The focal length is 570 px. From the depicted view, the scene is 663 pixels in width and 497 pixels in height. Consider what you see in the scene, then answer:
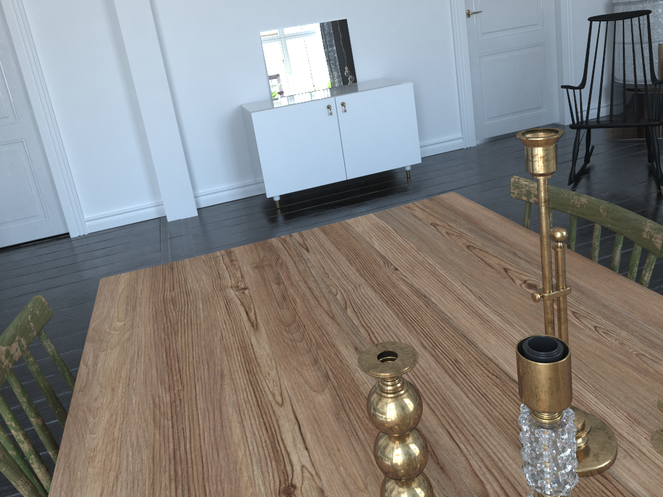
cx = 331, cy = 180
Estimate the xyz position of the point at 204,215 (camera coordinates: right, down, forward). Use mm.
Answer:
(-947, 259, 4267)

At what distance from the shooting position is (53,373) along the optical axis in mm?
2428

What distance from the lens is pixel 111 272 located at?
344 cm

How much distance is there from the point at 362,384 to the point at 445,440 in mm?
175

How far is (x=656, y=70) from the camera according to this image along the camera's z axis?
473 centimetres

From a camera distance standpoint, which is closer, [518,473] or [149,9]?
[518,473]

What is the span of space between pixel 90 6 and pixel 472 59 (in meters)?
3.05

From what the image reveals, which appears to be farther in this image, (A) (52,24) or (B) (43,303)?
(A) (52,24)

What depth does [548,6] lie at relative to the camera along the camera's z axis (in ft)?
16.5

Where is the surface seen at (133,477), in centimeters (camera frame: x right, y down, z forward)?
(-27, 40, 77)

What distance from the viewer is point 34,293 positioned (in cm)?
331

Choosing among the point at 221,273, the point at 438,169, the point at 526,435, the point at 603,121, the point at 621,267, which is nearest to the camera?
the point at 526,435

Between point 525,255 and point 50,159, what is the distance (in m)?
3.74

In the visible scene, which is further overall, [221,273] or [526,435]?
[221,273]

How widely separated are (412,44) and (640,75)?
1.97 m

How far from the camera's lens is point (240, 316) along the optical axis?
1174mm

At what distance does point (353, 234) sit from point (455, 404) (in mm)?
724

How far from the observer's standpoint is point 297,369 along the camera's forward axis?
96 centimetres

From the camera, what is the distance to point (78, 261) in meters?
3.71

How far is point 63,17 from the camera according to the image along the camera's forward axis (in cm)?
391

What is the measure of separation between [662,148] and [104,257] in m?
3.98

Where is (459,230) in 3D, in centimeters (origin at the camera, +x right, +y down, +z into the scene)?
(32, 12, 143)

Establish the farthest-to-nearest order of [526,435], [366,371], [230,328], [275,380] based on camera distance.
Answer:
1. [230,328]
2. [275,380]
3. [366,371]
4. [526,435]
